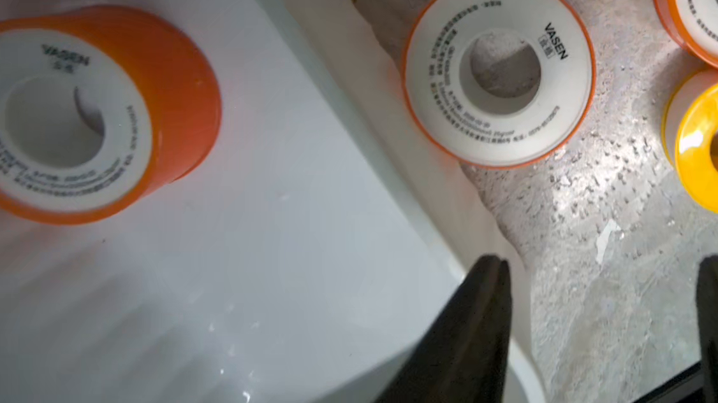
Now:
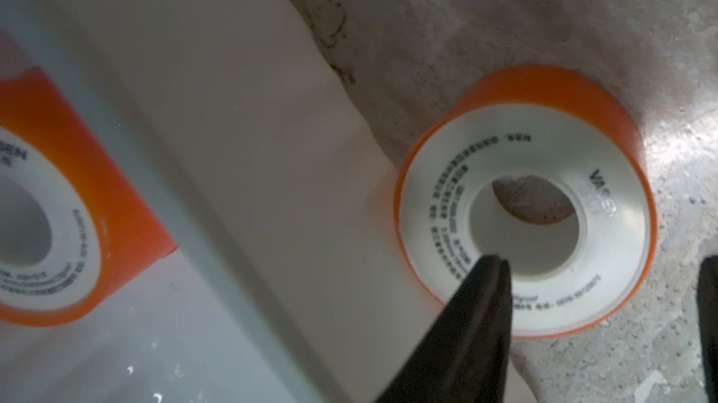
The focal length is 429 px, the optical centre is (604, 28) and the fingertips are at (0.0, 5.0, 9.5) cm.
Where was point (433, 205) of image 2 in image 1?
[431, 64]
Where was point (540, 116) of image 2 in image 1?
out of view
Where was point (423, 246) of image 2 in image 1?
[425, 100]
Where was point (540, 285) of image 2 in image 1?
[515, 119]
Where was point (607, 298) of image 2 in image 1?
[566, 123]
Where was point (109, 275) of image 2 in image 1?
[156, 164]
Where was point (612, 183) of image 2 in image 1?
[561, 32]
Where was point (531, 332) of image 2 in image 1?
[512, 161]
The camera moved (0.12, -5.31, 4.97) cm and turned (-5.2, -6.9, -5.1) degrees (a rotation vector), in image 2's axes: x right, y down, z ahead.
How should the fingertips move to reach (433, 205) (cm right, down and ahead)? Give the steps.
In image 1: (431, 64)
Lens distortion: small
With the camera's turn undone = (431, 64) rotated by (5.2, 6.9, 5.1) degrees = (488, 12)
Parallax in y = 12 - 205 = -193 px
Pixels from centre = 12 - 28 = -16 px
Depth = (focal length * move down - pixels from centre * move ahead) / parallax = (429 * (-5.31) - (-16) * 4.97) / (-193) = (-2277.99 - (-79.52)) / (-193) = -2198.47 / (-193) = 11.4 cm
Right of the camera: about -4.6 cm
Down from the camera: about 4.4 cm
Offset = (right, down, depth) - fingertips = (-4.6, 4.4, 11.4) - (0.0, 5.0, 9.5) = (-4.6, -0.6, 1.9) cm
Between the fingers? no
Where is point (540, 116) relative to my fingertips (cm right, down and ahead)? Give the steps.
In image 1: out of view, so can't triangulate
Estimated depth: about 10.9 cm
Right of the camera = (x - centre x) * depth / focal length = (540 - 604) * 10.9 / 429 = -1.6 cm
Down from the camera = (y - centre y) * depth / focal length = (116 - 28) * 10.9 / 429 = 2.2 cm
Offset = (right, down, depth) - fingertips = (-1.6, 2.2, 10.9) - (0.0, 5.0, 9.5) = (-1.6, -2.8, 1.4) cm
Between the fingers? no
